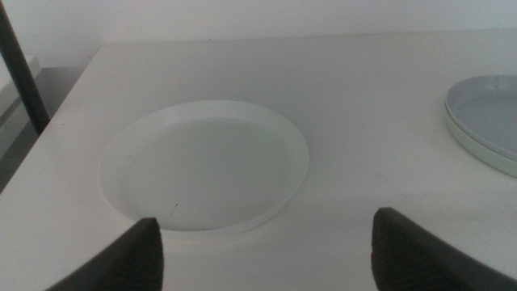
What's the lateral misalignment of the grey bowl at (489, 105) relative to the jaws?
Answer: 26.5 cm right.
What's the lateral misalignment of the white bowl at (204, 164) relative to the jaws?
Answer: 5.5 cm left.
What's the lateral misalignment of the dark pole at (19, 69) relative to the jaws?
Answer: 24.6 cm left.
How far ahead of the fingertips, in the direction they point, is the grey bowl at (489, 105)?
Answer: 31.6 cm ahead.
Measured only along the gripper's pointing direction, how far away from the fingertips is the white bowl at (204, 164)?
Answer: 21.9 cm in the pointing direction.
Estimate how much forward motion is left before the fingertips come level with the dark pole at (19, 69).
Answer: 27.6 cm from the fingertips.
